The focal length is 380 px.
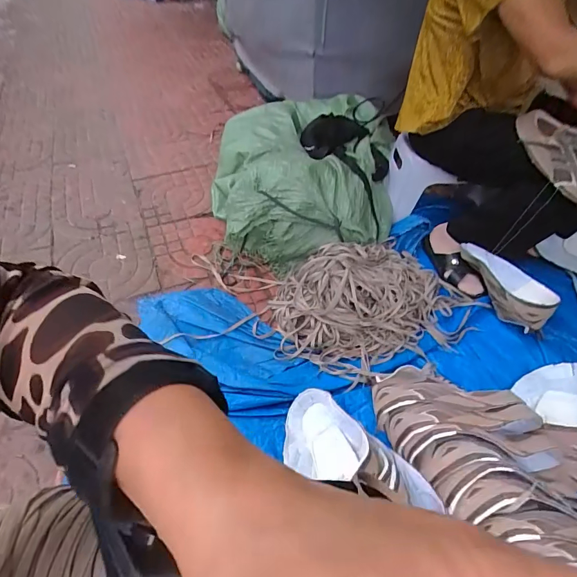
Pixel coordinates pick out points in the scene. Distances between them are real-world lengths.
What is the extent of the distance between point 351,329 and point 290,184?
383 mm

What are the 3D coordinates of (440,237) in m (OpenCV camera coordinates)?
(0.412, -0.137, 1.045)

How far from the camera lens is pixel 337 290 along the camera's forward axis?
836 mm

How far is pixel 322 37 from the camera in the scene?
112.9cm

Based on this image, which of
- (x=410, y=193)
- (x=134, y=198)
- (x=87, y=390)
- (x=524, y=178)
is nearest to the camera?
(x=87, y=390)

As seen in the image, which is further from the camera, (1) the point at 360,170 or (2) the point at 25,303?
(1) the point at 360,170

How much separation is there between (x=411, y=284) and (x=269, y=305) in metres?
0.342

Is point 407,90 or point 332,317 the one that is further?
point 407,90

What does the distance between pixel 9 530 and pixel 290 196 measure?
0.822 m

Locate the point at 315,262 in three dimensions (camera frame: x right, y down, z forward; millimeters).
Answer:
(60, -58, 859)

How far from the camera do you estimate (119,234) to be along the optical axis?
1.137m

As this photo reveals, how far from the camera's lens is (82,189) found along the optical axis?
126.9cm

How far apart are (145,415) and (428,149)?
97.8cm

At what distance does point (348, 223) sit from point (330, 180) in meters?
0.120

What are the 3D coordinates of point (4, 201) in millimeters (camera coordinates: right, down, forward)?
(-960, -292, 1299)

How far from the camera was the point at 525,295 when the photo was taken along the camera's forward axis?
0.930 m

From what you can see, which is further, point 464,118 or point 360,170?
point 360,170

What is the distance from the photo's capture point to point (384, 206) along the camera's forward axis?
1.090 metres

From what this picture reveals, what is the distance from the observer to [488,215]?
98.3 cm

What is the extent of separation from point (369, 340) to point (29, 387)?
0.748 m

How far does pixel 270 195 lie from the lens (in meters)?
0.959

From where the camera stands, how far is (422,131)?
35.26 inches

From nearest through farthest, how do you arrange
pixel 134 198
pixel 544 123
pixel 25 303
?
pixel 25 303 → pixel 544 123 → pixel 134 198
